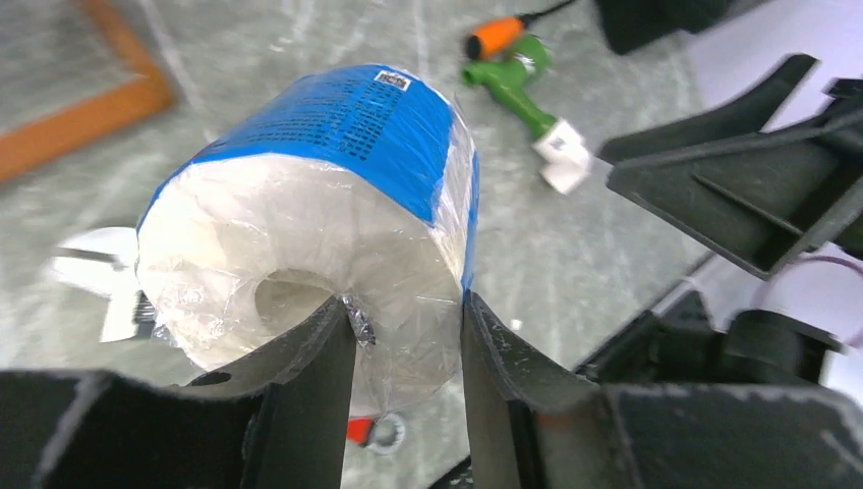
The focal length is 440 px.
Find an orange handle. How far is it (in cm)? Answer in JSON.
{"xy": [496, 35], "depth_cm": 39.7}
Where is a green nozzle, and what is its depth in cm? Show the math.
Pixel: (505, 75)
Opposite edges: (502, 104), (546, 50)
Span in the image = √((546 - 502)² + (104 - 50)²) = 70 px
Real span ≈ 6.6 cm
Depth = focal length · real span / span in the image = 440 · 6.6 / 70 = 41.5 cm
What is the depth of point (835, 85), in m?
0.23
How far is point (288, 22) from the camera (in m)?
0.33
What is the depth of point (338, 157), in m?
0.11
